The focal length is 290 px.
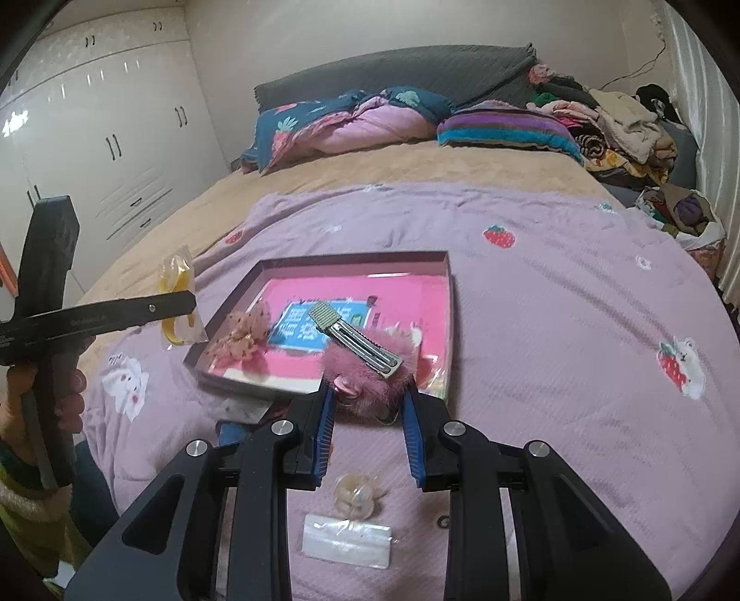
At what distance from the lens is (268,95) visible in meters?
1.76

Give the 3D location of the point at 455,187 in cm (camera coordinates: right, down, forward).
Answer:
(20.9, -27.5, 61.1)

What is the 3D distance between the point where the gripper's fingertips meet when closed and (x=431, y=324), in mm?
206

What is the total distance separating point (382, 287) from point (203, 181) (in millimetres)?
2694

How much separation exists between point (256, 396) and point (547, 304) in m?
0.35

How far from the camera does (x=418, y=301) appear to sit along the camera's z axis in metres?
0.36

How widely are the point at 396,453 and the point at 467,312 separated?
0.18 meters

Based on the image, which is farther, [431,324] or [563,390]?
[431,324]

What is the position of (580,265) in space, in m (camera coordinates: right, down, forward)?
(0.317, -0.057, 0.335)

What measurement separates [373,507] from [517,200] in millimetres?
605

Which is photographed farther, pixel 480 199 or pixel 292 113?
pixel 292 113

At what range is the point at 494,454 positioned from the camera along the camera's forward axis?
64 millimetres

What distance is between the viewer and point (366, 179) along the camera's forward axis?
0.81m

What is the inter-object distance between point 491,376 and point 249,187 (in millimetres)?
1266

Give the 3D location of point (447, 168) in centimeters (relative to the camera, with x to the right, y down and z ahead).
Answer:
(24.7, -41.9, 78.0)

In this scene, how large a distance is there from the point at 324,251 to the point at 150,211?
2239 mm

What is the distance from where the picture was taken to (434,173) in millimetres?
755

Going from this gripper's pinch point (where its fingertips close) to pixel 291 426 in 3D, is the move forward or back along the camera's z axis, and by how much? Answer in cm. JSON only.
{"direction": "back", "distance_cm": 5.3}

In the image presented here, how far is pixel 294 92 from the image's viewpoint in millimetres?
1700

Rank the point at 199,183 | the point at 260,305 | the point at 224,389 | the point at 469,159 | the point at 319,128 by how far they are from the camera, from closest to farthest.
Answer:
1. the point at 224,389
2. the point at 260,305
3. the point at 469,159
4. the point at 319,128
5. the point at 199,183

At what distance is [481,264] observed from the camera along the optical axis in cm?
38.3

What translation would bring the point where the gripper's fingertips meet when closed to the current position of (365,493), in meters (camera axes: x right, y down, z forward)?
(-0.003, 0.104, 0.048)

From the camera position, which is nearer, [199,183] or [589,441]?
[589,441]

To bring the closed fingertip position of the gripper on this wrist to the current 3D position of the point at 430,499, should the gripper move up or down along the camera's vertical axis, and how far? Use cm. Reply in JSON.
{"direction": "down", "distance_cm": 11.7}

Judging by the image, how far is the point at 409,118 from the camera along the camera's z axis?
108.0cm

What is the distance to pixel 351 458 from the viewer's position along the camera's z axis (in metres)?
0.22

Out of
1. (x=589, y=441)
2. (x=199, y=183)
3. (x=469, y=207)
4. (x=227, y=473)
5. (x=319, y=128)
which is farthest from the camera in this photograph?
(x=199, y=183)
